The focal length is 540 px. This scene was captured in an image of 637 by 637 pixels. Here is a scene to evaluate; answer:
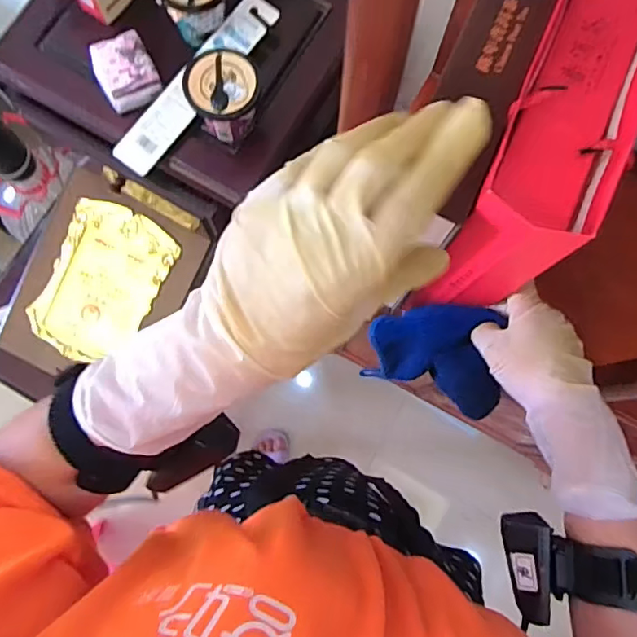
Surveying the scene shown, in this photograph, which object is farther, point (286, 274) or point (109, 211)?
point (109, 211)

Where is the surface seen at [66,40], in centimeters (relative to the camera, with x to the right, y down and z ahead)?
(-27.7, -30.5, 59.2)

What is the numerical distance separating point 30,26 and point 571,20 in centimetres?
55.4

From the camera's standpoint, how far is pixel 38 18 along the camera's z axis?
601mm

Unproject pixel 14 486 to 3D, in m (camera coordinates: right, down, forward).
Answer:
(-0.157, 0.087, 0.278)

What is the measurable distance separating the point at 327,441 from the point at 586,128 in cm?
129.9

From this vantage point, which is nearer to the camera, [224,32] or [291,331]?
[291,331]

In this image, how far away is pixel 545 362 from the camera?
1.239 feet

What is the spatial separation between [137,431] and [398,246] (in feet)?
0.52

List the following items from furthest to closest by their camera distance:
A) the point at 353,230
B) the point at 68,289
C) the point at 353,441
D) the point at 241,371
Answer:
the point at 353,441
the point at 68,289
the point at 241,371
the point at 353,230

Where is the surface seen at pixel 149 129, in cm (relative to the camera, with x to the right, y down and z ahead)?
(-17.4, -19.4, 55.4)

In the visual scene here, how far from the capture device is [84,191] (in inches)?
28.89

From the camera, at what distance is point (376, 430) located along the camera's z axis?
1.49 metres

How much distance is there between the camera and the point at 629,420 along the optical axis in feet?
2.00

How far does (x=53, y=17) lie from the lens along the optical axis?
603mm

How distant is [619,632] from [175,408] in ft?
1.03

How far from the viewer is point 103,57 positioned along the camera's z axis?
22.11 inches

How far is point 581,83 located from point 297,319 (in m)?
0.26

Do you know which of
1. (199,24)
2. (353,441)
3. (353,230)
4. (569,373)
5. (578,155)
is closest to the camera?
(353,230)

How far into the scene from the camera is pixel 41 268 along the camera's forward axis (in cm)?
74.9

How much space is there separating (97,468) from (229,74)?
38.4cm

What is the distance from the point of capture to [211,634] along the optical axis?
21.4 cm

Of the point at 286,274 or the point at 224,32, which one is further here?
the point at 224,32
